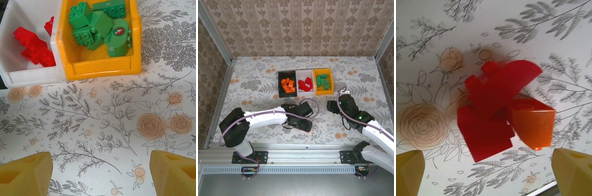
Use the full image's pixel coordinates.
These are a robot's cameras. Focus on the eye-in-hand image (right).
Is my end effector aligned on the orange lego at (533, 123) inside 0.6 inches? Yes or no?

no

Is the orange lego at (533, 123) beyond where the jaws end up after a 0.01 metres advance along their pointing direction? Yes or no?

yes

